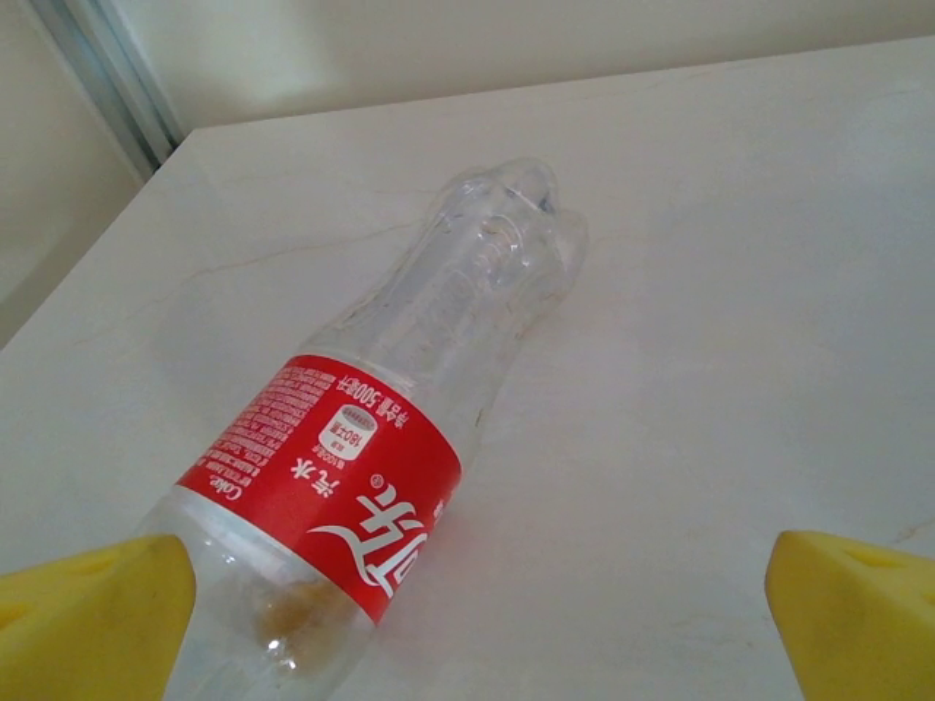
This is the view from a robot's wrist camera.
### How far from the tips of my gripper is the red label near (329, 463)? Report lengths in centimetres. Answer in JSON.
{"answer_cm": 5.3}

